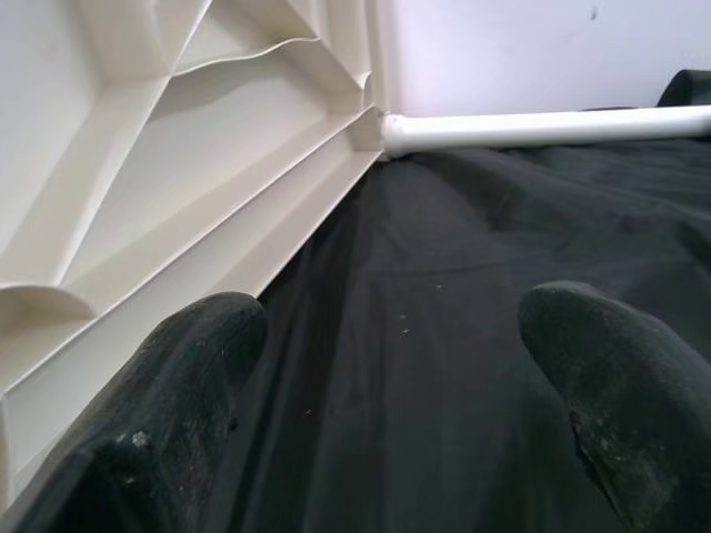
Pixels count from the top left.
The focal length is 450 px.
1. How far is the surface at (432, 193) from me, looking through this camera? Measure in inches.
15.9
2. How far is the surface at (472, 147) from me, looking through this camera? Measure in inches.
16.7
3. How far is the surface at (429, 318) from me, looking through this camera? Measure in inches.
9.1
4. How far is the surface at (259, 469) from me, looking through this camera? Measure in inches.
6.3
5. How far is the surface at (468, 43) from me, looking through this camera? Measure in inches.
20.4
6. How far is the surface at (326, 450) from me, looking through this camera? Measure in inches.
6.4
